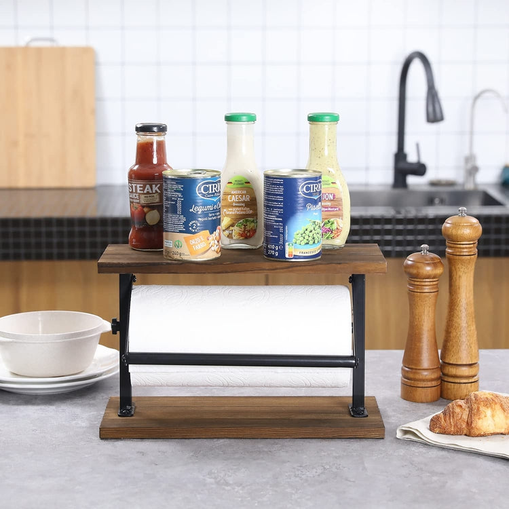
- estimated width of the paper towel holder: 1.0 feet
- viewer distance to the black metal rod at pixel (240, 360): 4.9 feet
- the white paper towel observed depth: 4.9 feet
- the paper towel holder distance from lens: 4.8 feet
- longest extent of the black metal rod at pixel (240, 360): 0.9 feet
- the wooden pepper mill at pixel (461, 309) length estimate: 0.8 feet
